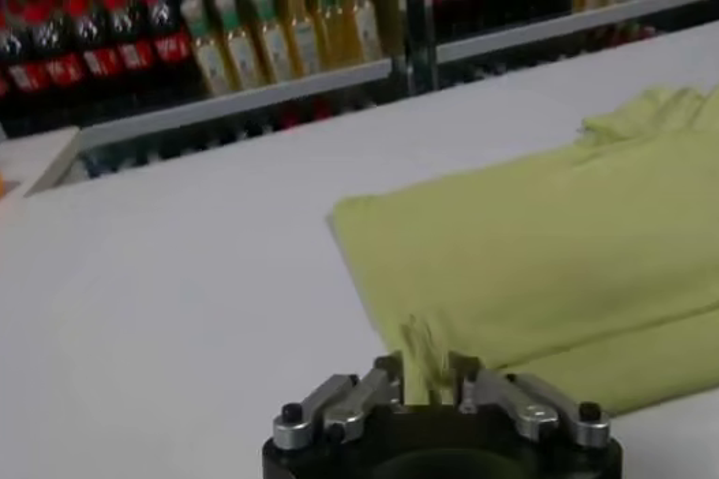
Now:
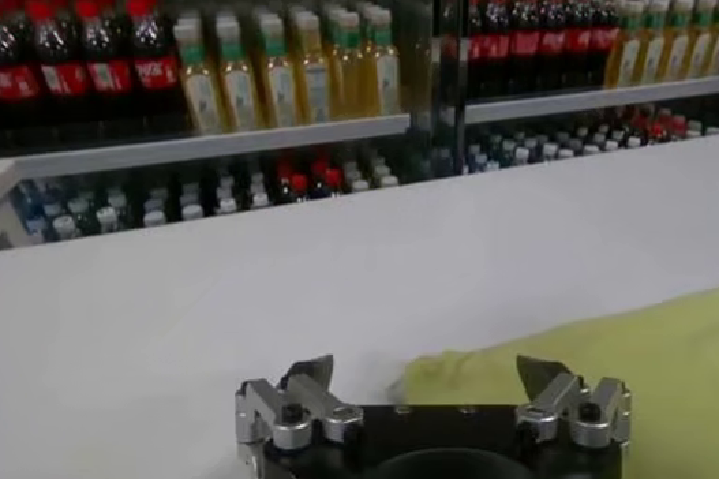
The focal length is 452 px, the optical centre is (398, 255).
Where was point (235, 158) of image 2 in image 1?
[246, 114]
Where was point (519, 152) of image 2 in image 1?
hidden
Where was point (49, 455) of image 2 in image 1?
[142, 266]
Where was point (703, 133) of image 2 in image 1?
hidden
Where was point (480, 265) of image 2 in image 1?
[401, 156]
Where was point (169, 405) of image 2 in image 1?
[202, 242]
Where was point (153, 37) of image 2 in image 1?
[165, 17]
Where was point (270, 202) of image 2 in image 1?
hidden
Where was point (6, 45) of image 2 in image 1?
[55, 39]
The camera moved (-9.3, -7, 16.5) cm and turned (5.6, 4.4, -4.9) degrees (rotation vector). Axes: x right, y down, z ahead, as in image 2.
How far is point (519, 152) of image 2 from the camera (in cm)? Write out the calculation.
In image 1: hidden, so can't triangulate
Estimated depth ≈ 111.0 cm
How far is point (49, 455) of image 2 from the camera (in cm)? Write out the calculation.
In image 1: (142, 266)
Lens distortion: small
With the camera's turn undone = (142, 266) rotated by (-5.6, -4.4, 4.9) degrees = (91, 287)
Disparity in y = 287 - 455 = -168 px
Pixels from centre = 287 - 255 = 32 px
Depth = (focal length × move down - pixels from centre × move ahead) / disparity = (452 × (-7) - 32 × 16.5) / (-168) = (-3164 - 528) / (-168) = -3692 / (-168) = 22.0 cm
